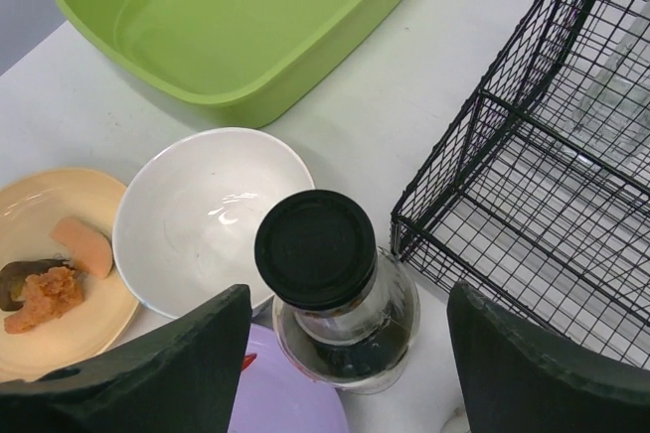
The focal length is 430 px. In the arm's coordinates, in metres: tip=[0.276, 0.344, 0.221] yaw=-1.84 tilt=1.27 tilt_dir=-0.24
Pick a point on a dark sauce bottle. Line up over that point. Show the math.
Dark sauce bottle: at (328, 268)
Spot straight below the gripper: (349, 293)
Error right in the image: about 0.000 m
Error up in the image: about -0.006 m, after correcting for the viewing angle (in raw pixels, the point is above the landing spot)
Image right, in the arm's axes = (cos(yaw), sin(yaw)) = (cos(-1.84), sin(-1.84)) = (-0.266, -0.964)
Image up, in the arm's axes = (-sin(yaw), cos(yaw)) = (0.964, -0.266)
Move = error right * image right + error up * image up = 0.000 * (-0.266, -0.964) + (-0.006) * (0.964, -0.266) = (-0.006, 0.002) m
New position = tip + move = (0.276, 0.344) + (-0.006, 0.002) = (0.270, 0.346) m
Distance to move = sqrt((-0.006)^2 + 0.002^2) = 0.006 m
Already lined up (within 0.02 m)? 0.006 < 0.02, so yes
